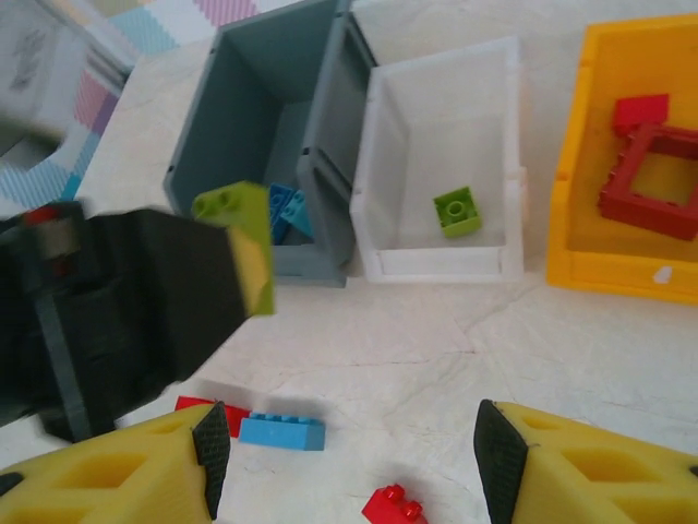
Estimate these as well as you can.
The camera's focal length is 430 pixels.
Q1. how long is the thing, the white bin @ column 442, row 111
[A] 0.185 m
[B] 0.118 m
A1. A

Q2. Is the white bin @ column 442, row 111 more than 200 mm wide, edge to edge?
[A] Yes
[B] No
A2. B

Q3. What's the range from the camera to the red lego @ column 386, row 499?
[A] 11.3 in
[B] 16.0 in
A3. A

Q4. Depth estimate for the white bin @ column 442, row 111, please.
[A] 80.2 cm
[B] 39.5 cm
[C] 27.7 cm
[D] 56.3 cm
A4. B

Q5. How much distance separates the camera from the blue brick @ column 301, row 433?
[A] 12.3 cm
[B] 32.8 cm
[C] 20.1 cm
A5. B

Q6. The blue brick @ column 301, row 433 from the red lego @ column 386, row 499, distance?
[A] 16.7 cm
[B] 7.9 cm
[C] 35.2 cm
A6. B

